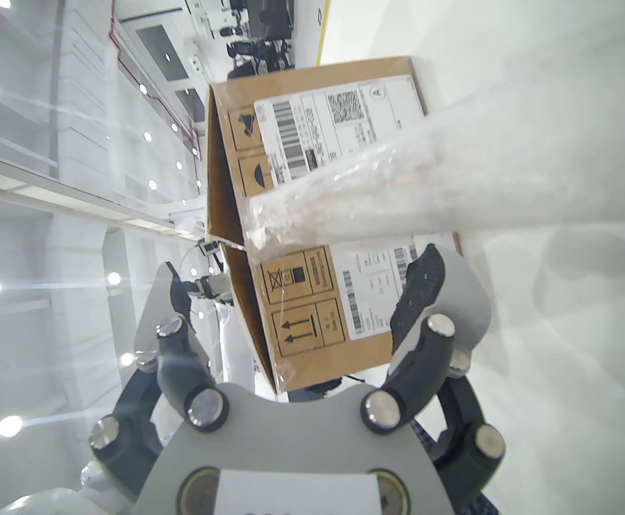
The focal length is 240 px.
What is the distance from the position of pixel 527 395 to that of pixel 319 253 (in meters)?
0.161

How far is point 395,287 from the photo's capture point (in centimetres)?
15.2

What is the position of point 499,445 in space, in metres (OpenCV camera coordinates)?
(0.052, 0.054, 0.056)

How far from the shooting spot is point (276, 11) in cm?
292.9

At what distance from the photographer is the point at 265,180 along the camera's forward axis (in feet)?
0.504

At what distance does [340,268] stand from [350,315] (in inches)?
1.21

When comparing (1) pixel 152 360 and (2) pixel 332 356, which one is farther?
(2) pixel 332 356

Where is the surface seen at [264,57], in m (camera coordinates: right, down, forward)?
(-0.661, -2.962, 3.533)

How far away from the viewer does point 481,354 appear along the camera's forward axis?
170 mm

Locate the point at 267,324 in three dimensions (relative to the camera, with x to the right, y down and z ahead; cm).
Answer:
(-2.5, 4.9, 14.5)

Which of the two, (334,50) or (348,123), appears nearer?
(348,123)

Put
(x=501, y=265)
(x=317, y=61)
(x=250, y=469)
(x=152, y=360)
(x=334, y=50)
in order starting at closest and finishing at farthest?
(x=250, y=469) < (x=152, y=360) < (x=501, y=265) < (x=334, y=50) < (x=317, y=61)

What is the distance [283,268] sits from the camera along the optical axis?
14.9 cm

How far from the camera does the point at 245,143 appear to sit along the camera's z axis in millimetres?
151

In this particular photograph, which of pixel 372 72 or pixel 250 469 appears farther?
pixel 372 72

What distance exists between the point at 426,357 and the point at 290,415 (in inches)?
1.62

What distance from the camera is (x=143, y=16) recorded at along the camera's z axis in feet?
13.667

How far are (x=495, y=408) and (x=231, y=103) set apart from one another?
292 mm

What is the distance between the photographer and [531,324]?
124 mm

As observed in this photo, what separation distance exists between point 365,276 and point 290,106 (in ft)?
0.408

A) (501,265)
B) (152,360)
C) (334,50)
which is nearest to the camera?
(152,360)

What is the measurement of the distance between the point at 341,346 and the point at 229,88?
0.185 meters

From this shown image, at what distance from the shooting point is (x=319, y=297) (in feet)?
0.486
